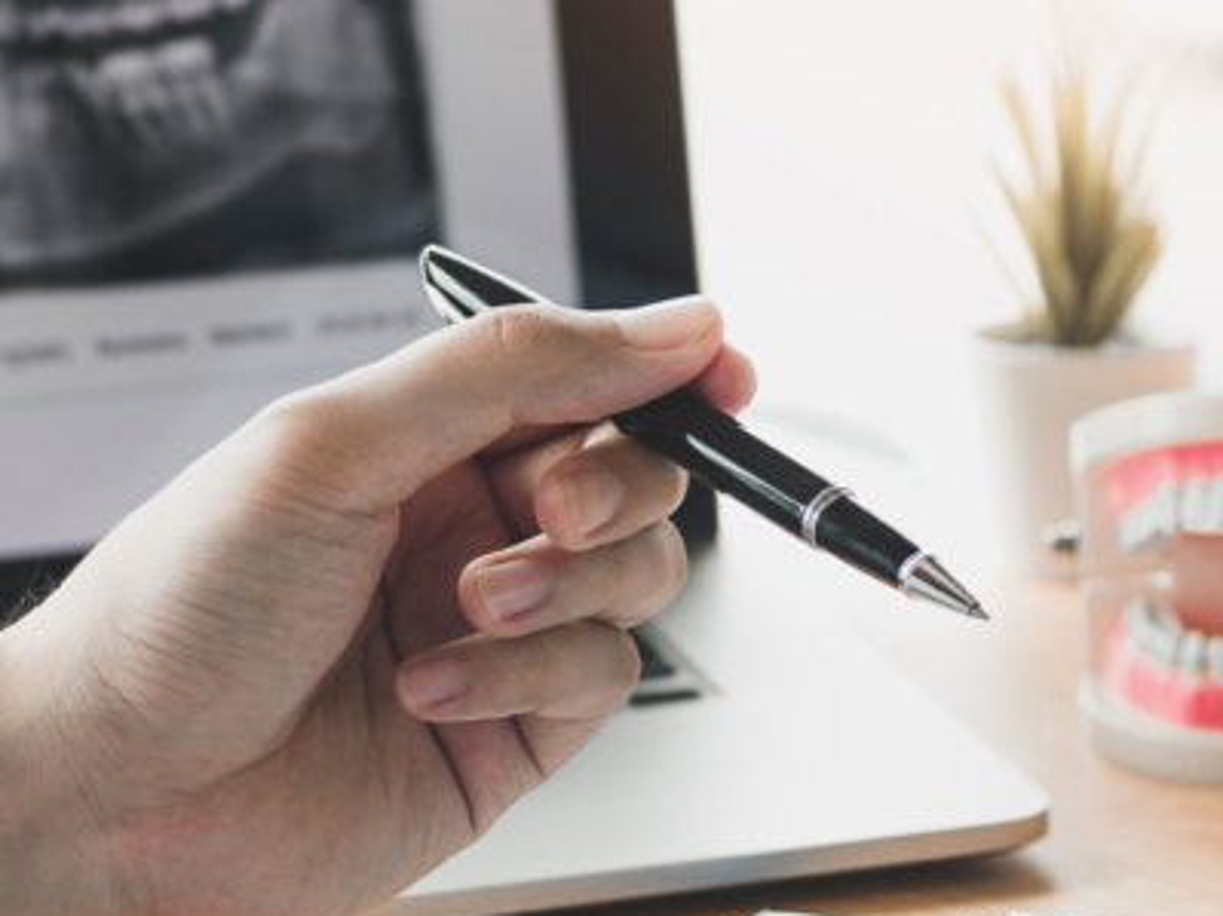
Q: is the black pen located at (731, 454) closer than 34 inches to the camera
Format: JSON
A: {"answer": true}
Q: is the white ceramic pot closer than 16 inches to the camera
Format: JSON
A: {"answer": false}
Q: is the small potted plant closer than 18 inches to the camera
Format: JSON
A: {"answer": false}
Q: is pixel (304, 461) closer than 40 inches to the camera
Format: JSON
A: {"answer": true}
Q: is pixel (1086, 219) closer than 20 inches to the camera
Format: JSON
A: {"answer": false}
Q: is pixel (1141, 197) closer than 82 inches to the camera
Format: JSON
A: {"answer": true}
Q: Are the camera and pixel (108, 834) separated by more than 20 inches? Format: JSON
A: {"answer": true}
